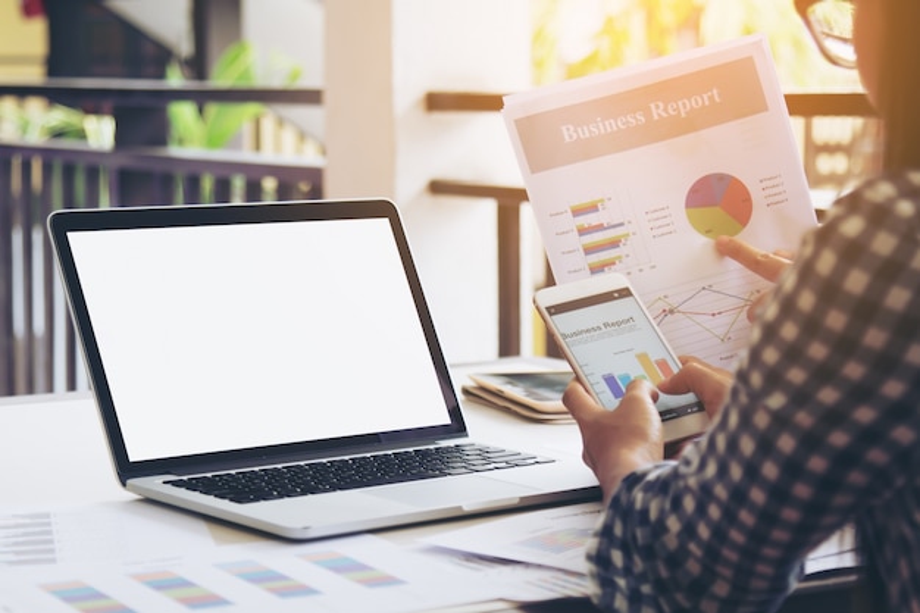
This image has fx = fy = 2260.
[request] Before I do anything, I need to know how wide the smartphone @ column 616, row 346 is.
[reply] 0.2 ft
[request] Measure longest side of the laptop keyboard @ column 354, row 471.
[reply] 0.9 ft
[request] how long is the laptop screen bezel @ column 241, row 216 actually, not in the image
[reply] 1.0 ft
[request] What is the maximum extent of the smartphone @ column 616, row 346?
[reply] 0.5 ft
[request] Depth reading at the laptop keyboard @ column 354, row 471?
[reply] 5.4 ft
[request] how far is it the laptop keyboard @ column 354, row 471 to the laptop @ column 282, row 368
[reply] 0.4 ft
